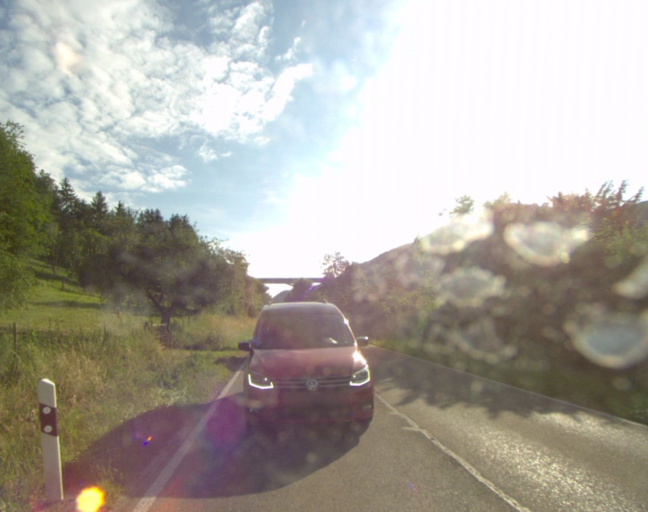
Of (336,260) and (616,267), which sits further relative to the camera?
(336,260)

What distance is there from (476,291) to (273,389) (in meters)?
16.3

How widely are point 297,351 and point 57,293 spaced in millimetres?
38077

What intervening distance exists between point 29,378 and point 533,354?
16.4 m

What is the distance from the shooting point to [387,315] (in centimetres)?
2916

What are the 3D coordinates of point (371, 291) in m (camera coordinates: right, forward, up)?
(4.08, 37.15, -3.38)

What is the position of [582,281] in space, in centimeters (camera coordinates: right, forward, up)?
(742, 1281, -84)

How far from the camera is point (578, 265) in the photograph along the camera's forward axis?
1275cm

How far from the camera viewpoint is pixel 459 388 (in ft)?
29.2

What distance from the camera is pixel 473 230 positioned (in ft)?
68.7

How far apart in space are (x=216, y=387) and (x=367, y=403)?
206 inches

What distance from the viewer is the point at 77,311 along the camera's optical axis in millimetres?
28666

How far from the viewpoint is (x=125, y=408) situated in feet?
21.0

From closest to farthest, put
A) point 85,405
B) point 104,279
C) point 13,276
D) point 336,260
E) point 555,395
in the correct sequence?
point 85,405 → point 555,395 → point 13,276 → point 104,279 → point 336,260

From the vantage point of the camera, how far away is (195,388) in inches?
321

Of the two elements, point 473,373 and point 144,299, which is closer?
point 473,373

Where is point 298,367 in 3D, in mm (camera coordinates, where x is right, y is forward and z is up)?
(-368, 5300, -1513)

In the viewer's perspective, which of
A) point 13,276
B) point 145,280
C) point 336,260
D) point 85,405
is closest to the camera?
point 85,405

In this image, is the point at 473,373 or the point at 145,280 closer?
the point at 473,373

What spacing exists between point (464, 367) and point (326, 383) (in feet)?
26.9

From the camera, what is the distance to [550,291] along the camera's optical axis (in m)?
13.8

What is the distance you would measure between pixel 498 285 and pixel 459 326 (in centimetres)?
254

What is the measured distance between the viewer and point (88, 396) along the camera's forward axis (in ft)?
19.6
